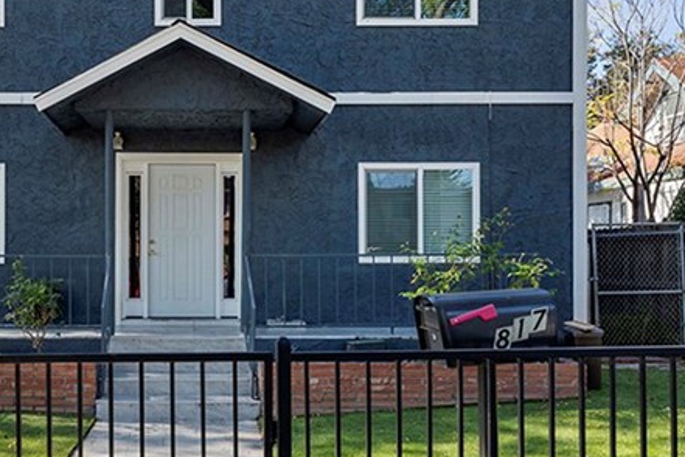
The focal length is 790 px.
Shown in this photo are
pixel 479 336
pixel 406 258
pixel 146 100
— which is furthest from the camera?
pixel 406 258

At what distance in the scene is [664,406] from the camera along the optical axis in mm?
8469

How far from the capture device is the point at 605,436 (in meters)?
7.49

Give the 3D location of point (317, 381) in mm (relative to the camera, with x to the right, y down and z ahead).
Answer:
(-309, 1674, 8826)

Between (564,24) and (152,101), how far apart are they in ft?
18.3

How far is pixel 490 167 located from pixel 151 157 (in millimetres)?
4447

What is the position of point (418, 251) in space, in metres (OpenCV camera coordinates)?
(0.93, 0.28, 10.62)

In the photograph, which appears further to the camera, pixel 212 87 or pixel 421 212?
pixel 421 212

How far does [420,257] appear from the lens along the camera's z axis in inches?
413

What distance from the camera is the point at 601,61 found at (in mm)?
20305

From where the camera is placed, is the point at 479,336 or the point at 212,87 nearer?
the point at 479,336

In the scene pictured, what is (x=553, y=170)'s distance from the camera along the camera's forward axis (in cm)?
1085

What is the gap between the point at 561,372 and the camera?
374 inches

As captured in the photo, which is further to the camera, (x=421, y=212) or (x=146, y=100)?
(x=421, y=212)

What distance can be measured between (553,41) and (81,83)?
20.2ft

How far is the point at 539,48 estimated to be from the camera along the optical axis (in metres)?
10.9

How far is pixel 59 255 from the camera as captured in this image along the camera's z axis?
9.58 m

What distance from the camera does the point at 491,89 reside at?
10.8 meters

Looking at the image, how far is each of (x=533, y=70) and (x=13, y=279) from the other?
7.26 metres

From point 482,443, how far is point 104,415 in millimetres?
5211

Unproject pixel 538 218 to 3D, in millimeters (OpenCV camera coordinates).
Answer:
(2453, -143, 10795)

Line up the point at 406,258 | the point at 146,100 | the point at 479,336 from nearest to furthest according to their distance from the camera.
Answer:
1. the point at 479,336
2. the point at 146,100
3. the point at 406,258

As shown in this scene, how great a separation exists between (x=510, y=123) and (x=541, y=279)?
2.04 metres
